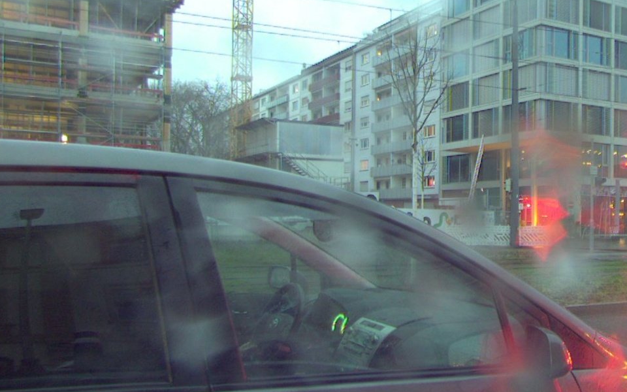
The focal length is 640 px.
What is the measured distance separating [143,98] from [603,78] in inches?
1595

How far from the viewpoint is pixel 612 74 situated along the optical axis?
58.2 m

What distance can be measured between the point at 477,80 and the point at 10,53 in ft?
130

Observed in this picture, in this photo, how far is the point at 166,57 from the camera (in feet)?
149

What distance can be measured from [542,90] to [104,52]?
3481 cm

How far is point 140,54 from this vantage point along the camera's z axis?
4659 centimetres

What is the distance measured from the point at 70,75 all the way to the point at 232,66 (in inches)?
1017

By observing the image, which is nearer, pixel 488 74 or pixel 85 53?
pixel 85 53

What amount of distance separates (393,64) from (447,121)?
54.9m

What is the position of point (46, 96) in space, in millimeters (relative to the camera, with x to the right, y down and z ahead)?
(-16436, -5934, 41493)

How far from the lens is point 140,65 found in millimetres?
50254

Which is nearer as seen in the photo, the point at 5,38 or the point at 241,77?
the point at 5,38

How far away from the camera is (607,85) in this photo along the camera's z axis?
57.5 m

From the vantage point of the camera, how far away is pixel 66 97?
138 feet

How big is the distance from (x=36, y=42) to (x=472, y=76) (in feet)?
125

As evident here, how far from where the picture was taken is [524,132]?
54886 millimetres

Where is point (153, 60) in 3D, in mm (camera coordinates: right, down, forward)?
(-11660, -9563, 48669)

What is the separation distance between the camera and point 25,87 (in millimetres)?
41770

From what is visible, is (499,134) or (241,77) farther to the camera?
(241,77)

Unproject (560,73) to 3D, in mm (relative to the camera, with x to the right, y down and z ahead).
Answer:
(21696, -10350, 55098)

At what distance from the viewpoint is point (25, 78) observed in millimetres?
47018

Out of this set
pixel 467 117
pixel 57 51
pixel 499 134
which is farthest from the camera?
pixel 467 117

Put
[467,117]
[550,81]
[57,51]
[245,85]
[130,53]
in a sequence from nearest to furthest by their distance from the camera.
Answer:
[57,51] < [130,53] < [550,81] < [467,117] < [245,85]
